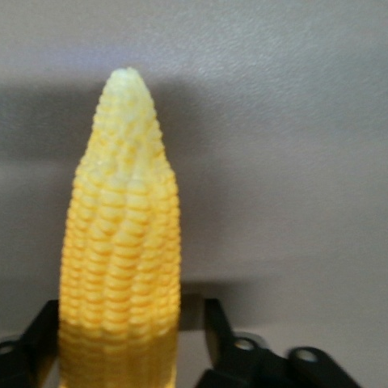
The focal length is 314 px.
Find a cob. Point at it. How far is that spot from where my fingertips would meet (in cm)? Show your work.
Where the fingertips would meet: pixel (134, 309), depth ≈ 16.4 cm
Cob: pixel (121, 241), depth ≈ 10.2 cm
Forward = object depth - fingertip depth = 10.2 - 16.4 = -6.2 cm
Right of the fingertips ≈ 0.0 cm
Down from the fingertips ≈ -4.4 cm
Distance = sqrt(forward^2 + right^2 + down^2) = sqrt((-6.2)^2 + 0.0^2 + (-4.4)^2) = 7.6 cm
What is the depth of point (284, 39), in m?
0.115
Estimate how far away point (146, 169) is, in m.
0.103
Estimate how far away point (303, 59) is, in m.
0.117
